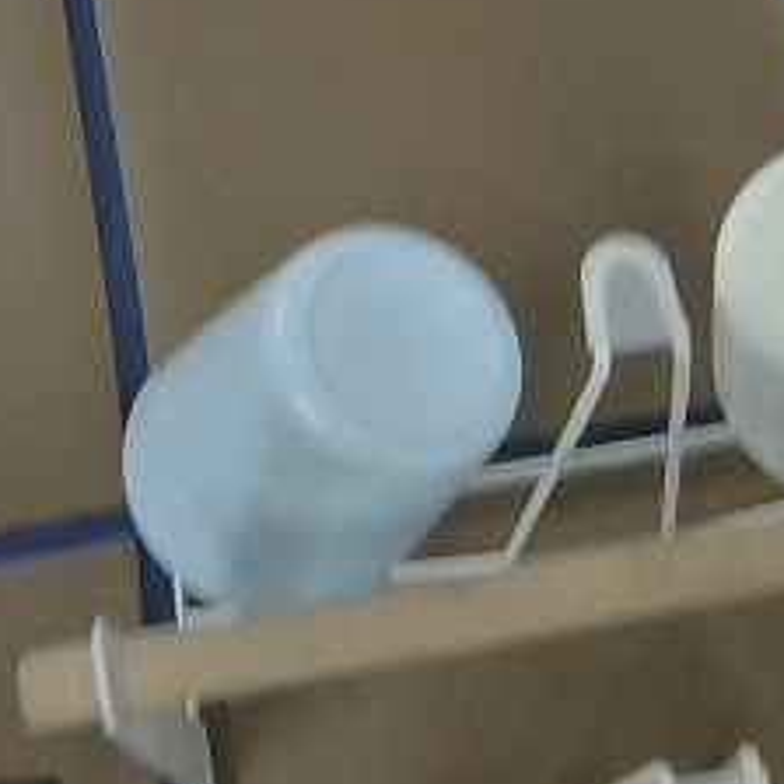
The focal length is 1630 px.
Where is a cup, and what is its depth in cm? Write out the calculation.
Pixel: (330, 414)
Edge pixels: (218, 316), (428, 526)
Size in the image = √((428 − 218)² + (526 − 316)²) = 297 px
Physical size ≈ 6.3 cm
Depth = focal length × physical size / size in the image = 1630 × 6.3 / 297 = 34.6 cm
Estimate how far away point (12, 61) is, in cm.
52.8
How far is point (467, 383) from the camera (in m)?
0.331
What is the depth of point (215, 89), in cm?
52.5
